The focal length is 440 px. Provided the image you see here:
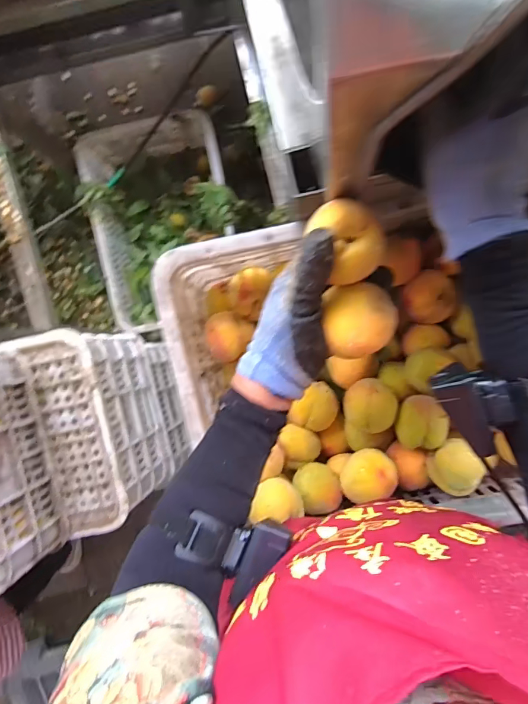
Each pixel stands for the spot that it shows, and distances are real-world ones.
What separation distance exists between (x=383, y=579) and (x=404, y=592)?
0.044 feet

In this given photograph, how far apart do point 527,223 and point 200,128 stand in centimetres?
108.9

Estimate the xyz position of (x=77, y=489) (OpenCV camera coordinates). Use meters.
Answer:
(-0.327, 0.244, 0.782)

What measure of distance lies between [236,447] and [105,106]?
1556 millimetres

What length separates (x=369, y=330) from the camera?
0.340m

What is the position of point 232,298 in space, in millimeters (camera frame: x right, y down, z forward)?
(-37, -64, 545)

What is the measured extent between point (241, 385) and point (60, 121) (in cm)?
158.7

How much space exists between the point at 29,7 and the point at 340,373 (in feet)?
3.568

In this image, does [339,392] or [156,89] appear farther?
[156,89]

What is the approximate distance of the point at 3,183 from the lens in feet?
3.483

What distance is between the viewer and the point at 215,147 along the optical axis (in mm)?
1201

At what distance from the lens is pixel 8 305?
1616 mm

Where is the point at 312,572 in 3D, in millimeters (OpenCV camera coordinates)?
(29, 131, 251)

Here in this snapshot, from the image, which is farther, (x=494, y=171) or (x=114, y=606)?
(x=114, y=606)

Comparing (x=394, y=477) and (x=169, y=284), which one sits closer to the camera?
(x=169, y=284)

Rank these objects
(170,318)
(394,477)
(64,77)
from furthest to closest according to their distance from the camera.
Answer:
(64,77) → (394,477) → (170,318)

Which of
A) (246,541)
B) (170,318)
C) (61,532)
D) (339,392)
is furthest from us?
(61,532)

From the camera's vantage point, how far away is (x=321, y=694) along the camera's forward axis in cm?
17.2

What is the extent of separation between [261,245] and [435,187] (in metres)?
0.203

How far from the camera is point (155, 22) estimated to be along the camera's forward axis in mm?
1185

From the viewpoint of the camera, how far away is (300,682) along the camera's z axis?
18.2cm

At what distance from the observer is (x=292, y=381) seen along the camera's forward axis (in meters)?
0.362

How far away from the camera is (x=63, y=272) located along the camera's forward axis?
1538 mm
